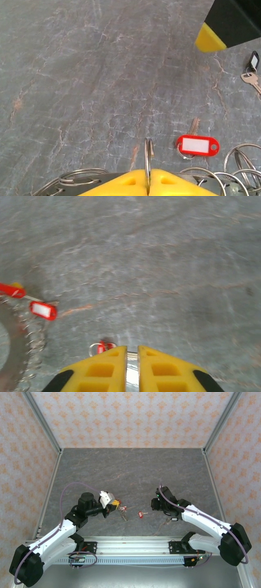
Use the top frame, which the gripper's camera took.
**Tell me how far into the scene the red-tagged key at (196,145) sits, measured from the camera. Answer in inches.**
Depth: 10.5 inches.

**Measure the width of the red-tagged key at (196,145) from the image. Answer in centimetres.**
I'd say 2.2 centimetres.

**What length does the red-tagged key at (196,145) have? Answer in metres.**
I'd say 0.050 metres.

